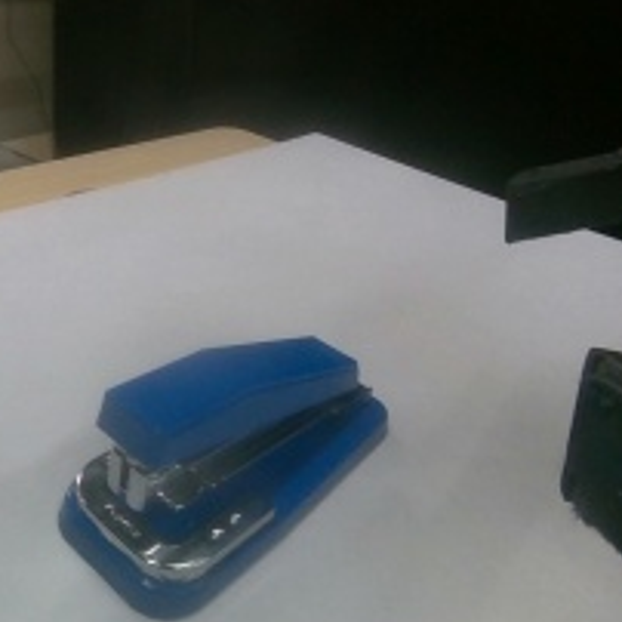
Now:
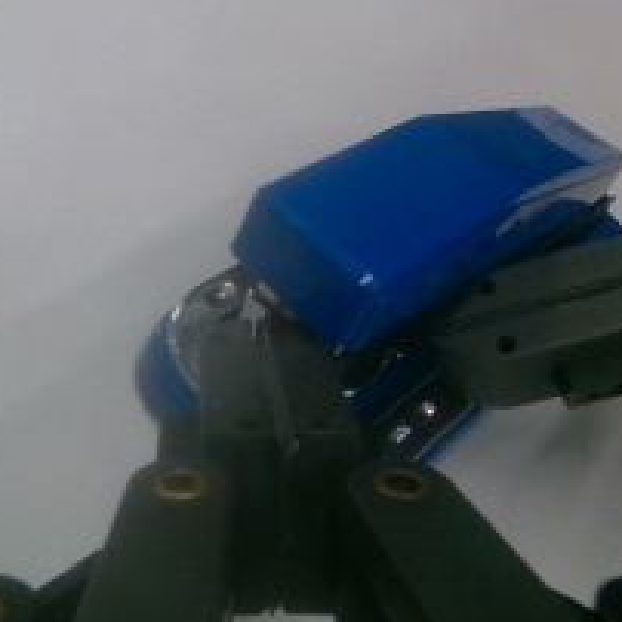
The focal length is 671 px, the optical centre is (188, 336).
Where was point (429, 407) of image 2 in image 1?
[235, 515]
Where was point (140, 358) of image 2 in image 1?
[60, 508]
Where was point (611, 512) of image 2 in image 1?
[373, 589]
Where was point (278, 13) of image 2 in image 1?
[167, 286]
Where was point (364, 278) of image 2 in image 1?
[159, 432]
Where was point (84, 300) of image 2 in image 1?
[25, 476]
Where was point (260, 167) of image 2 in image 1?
hidden
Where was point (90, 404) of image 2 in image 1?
[27, 539]
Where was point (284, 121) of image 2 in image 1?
[167, 356]
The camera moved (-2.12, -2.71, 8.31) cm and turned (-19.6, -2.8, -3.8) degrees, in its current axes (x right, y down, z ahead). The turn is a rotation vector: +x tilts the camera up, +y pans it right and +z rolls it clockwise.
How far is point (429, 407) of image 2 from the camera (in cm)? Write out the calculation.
In image 1: (235, 515)
Lens distortion: small
Without the rotation = (235, 515) rotated by (19.6, 2.8, 3.8) degrees = (262, 285)
Disparity in x = 262 − 429 = -167 px
Pixels from centre = 262 − 188 = 74 px
Depth = (focal length × move right − pixels from centre × move ahead) ÷ disparity = (671 × (-2.12) − 74 × 8.31) ÷ (-167) = (-1422.52 − 614.94) ÷ (-167) = -2037.46 ÷ (-167) = 12.2 cm
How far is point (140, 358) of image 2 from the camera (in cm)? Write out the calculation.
In image 1: (60, 508)
Lens distortion: small
Without the rotation = (60, 508) rotated by (19.6, 2.8, 3.8) degrees = (94, 267)
Disparity in y = 267 − 358 = -91 px
Pixels from centre = 267 − 336 = -69 px
Depth = (focal length × move down − pixels from centre × move ahead) ÷ disparity = (671 × (-2.71) − (-69) × 8.31) ÷ (-91) = (-1818.41 − (-573.39)) ÷ (-91) = -1245.02 ÷ (-91) = 13.7 cm
